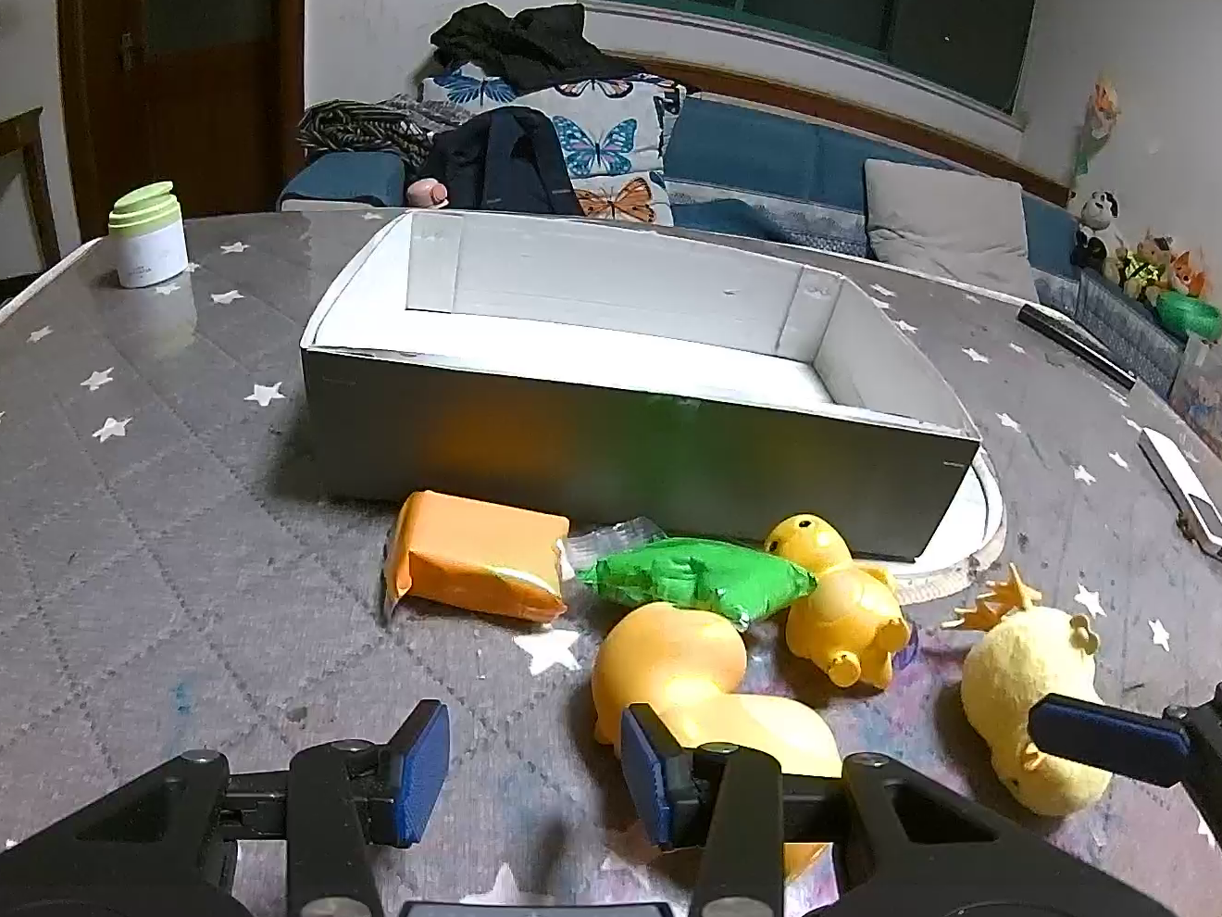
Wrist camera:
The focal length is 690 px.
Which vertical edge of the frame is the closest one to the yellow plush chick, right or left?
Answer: right
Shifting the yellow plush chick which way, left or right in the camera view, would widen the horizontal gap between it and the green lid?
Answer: right
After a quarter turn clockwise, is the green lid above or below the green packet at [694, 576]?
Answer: above
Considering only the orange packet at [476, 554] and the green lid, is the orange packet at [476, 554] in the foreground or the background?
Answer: the foreground
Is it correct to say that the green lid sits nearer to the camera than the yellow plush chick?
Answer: no
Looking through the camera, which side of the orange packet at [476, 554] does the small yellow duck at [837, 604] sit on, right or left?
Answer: right
